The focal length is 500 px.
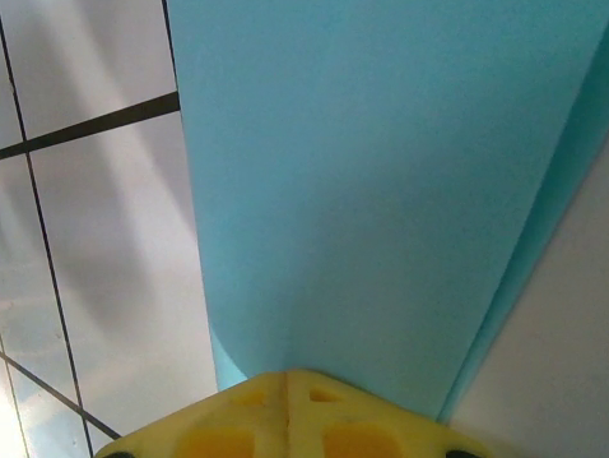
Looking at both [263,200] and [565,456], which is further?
[263,200]

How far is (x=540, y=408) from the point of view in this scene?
64 millimetres

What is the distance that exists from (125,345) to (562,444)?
4.63 inches

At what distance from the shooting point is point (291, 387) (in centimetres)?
8.3

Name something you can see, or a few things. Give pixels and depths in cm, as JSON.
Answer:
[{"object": "paper", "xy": [404, 132], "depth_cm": 6.6}]

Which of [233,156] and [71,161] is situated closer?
[233,156]

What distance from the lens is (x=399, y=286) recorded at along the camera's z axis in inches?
2.87

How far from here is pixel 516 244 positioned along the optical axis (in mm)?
61

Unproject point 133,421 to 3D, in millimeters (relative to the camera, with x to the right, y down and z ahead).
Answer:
(-53, 59, 154)

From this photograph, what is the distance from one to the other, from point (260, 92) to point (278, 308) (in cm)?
3.8

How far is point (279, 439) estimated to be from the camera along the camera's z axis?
0.221ft

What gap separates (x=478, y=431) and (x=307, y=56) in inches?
2.30

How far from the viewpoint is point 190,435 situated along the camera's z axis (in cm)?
7.0

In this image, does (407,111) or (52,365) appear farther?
(52,365)

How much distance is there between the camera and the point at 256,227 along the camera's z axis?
9.0cm

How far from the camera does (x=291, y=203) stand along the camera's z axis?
0.083m

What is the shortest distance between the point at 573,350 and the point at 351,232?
32 millimetres

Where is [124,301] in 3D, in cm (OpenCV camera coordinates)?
(-5.1, 2.1, 14.0)
